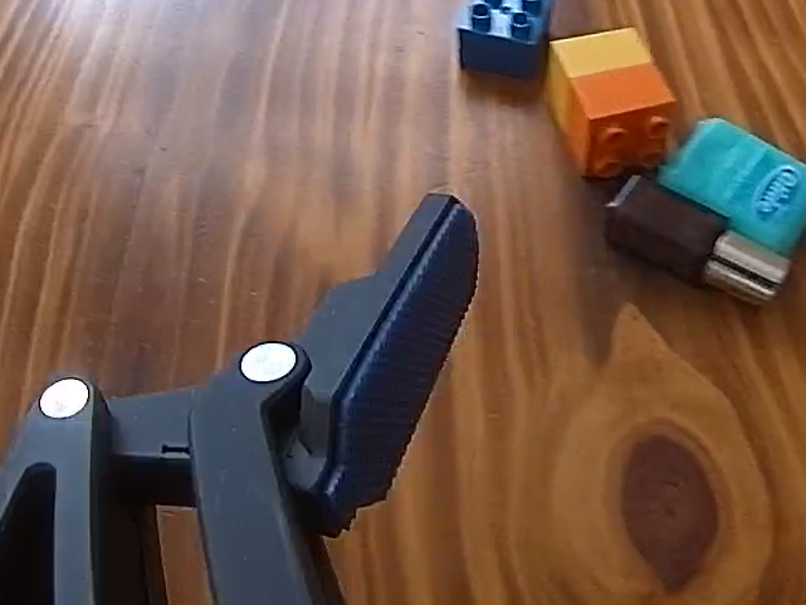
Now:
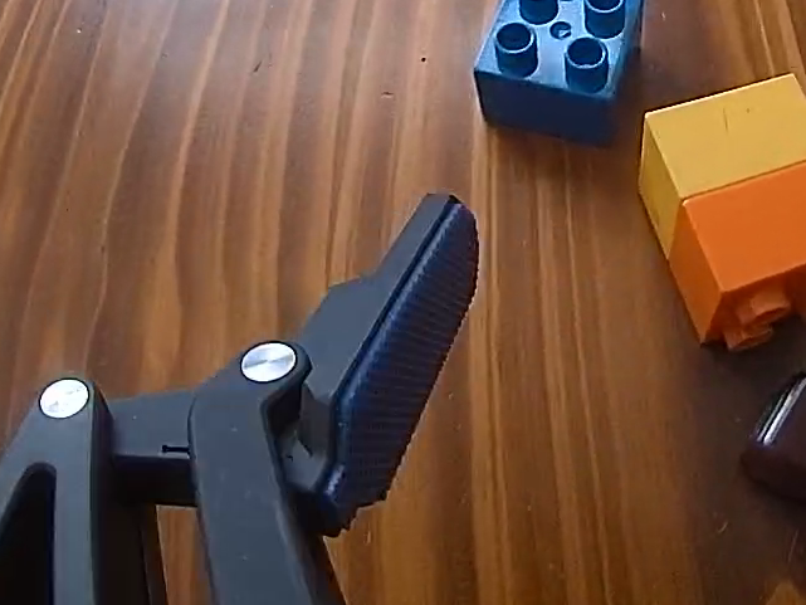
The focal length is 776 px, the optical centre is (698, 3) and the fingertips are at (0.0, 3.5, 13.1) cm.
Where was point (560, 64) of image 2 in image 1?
[505, 26]
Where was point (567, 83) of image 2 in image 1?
[510, 36]
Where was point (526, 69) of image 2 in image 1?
[485, 28]
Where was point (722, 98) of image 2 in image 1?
[595, 37]
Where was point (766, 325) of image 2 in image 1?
[615, 149]
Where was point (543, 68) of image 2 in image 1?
[496, 28]
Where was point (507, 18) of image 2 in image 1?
[473, 4]
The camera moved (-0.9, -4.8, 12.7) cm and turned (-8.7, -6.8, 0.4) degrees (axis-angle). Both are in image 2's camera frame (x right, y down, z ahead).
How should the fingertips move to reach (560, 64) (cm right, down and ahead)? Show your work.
Same point in image 1: (505, 26)
Lens distortion: small
Corrected for the turn = (505, 26) rotated by (8.7, 6.8, -0.4) degrees = (599, -91)
Parallax in y = -91 − 64 = -155 px
Pixels from centre = -91 − 3 = -94 px
Depth = (focal length × move down − pixels from centre × move ahead) / parallax = (776 × (-4.8) − (-94) × 12.7) / (-155) = (-3724.8 − (-1193.8)) / (-155) = -2531 / (-155) = 16.3 cm
Right of the camera = (x − centre x) × depth / focal length = (560 − 698) × 16.3 / 776 = -2.9 cm
Down from the camera = (y − centre y) × depth / focal length = (64 − 3) × 16.3 / 776 = 1.3 cm
From the fingertips = (right, down, depth) − fingertips = (-2.9, 1.3, 16.3) − (0.0, 3.5, 13.1) = (-2.9, -2.2, 3.2) cm
Would closing now pinch that exact spot? no
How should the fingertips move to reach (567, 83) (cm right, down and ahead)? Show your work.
Same point in image 1: (510, 36)
Lens distortion: small
Corrected for the turn = (510, 36) rotated by (8.7, 6.8, -0.4) degrees = (605, -81)
Parallax in y = -81 − 83 = -164 px
Pixels from centre = -81 − 3 = -84 px
Depth = (focal length × move down − pixels from centre × move ahead) / parallax = (776 × (-4.8) − (-84) × 12.7) / (-164) = (-3724.8 − (-1066.8)) / (-164) = -2658 / (-164) = 16.2 cm
Right of the camera = (x − centre x) × depth / focal length = (567 − 698) × 16.2 / 776 = -2.7 cm
Down from the camera = (y − centre y) × depth / focal length = (83 − 3) × 16.2 / 776 = 1.7 cm
From the fingertips = (right, down, depth) − fingertips = (-2.7, 1.7, 16.2) − (0.0, 3.5, 13.1) = (-2.7, -1.8, 3.1) cm
Would closing now pinch that exact spot? no
